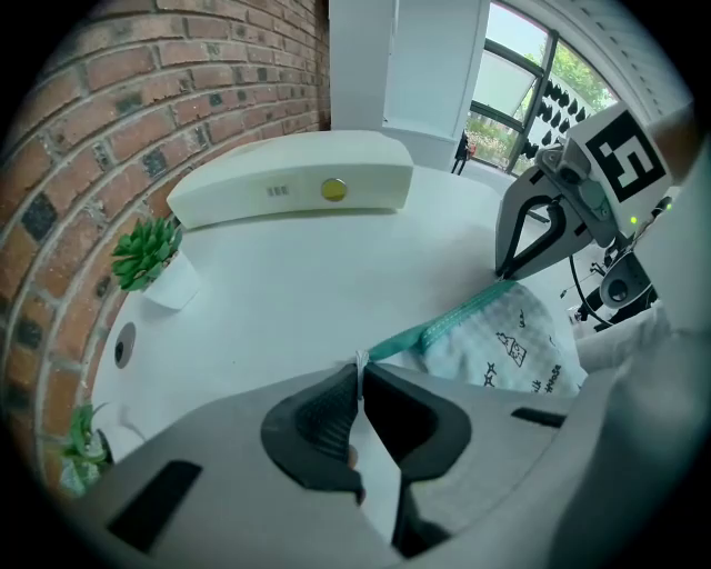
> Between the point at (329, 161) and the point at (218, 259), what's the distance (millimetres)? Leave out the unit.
164
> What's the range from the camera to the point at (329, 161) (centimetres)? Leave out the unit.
15
